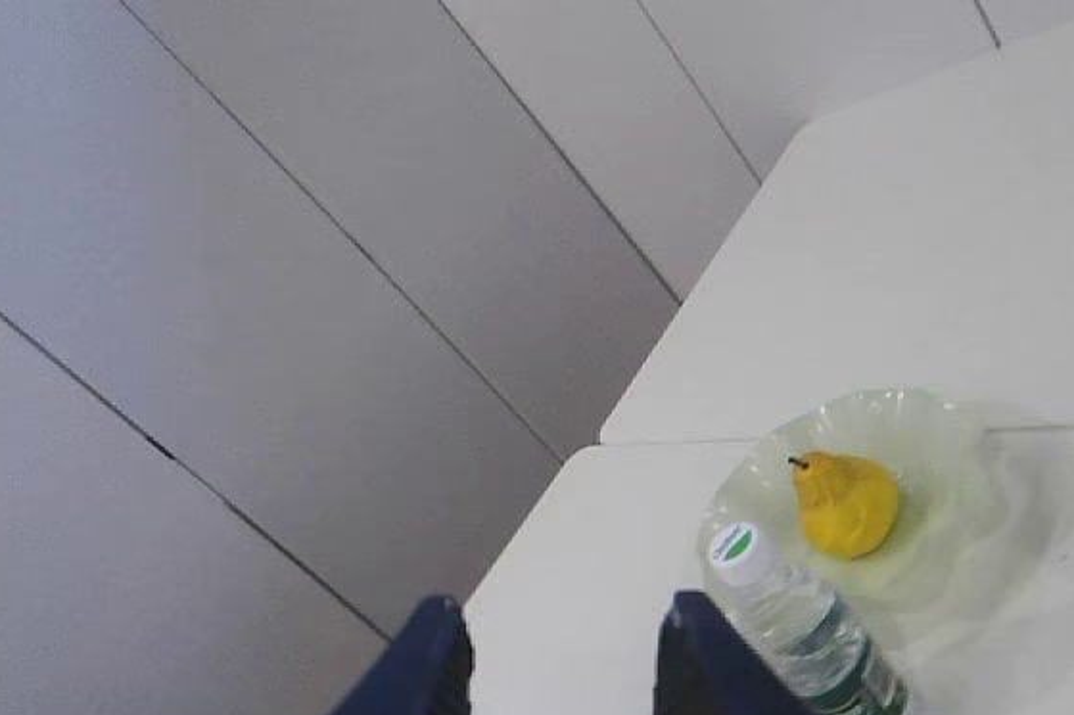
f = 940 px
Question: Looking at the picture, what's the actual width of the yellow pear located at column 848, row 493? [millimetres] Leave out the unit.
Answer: 70

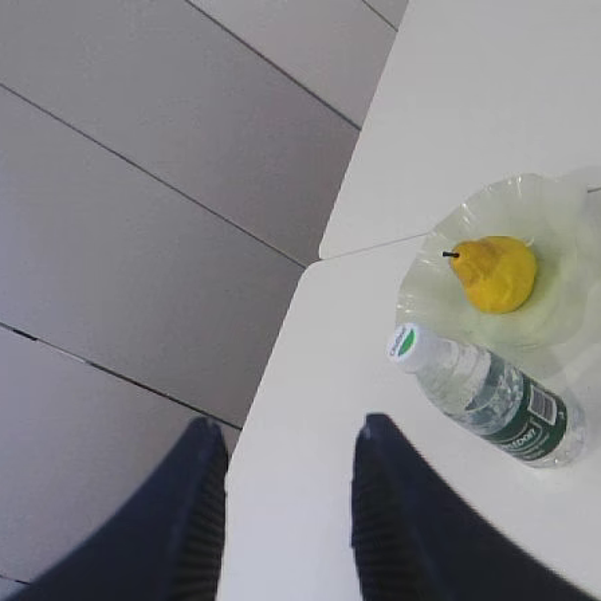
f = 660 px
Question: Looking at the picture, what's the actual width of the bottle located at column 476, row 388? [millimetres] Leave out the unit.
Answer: 55

